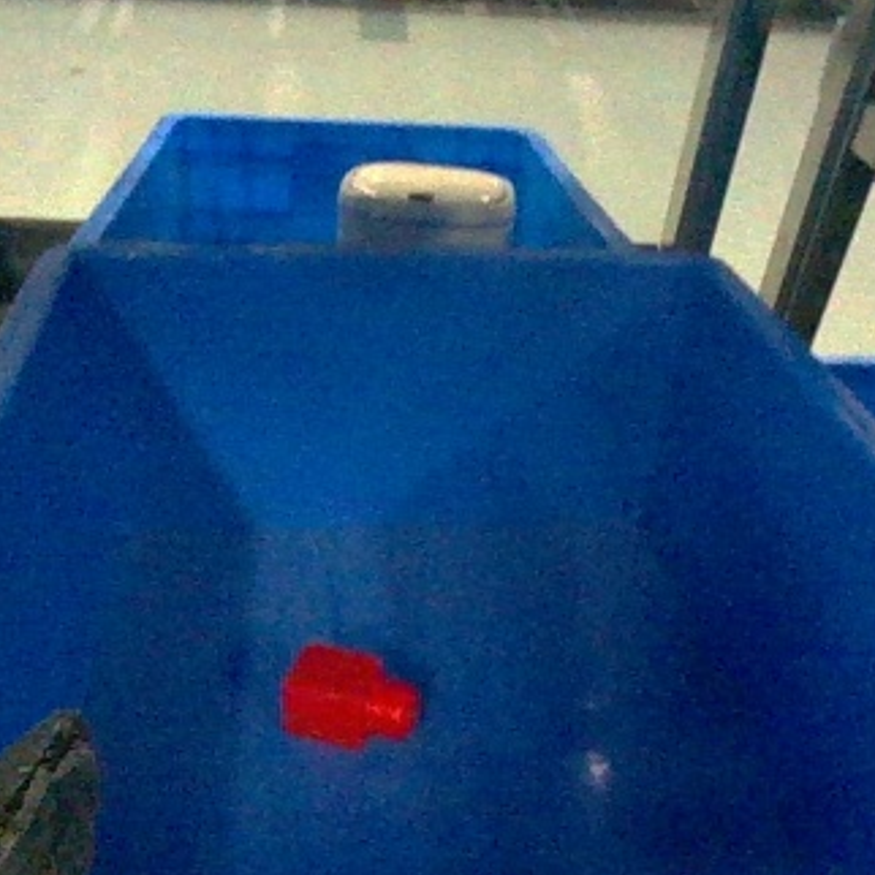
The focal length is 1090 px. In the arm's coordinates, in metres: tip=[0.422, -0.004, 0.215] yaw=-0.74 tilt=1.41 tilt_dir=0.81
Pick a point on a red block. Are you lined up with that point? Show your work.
Red block: pixel (346, 694)
Spot straight below the gripper: below the image
Offset right in the image: about -0.036 m
Offset up in the image: about 0.260 m
Image right, in the arm's axes = (cos(yaw), sin(yaw)) = (cos(-0.74), sin(-0.74)) = (0.738, -0.674)
Image up, in the arm's axes = (-sin(yaw), cos(yaw)) = (0.674, 0.738)
Move = offset right * image right + offset up * image up = -0.036 * (0.738, -0.674) + 0.260 * (0.674, 0.738) = (0.149, 0.216) m
Target = tip + move = (0.422, -0.004) + (0.149, 0.216) = (0.571, 0.212) m
Length of the move = sqrt(0.149^2 + 0.216^2) = 0.262 m
Lined up (within 0.02 m)? 0.262 >= 0.02, so no
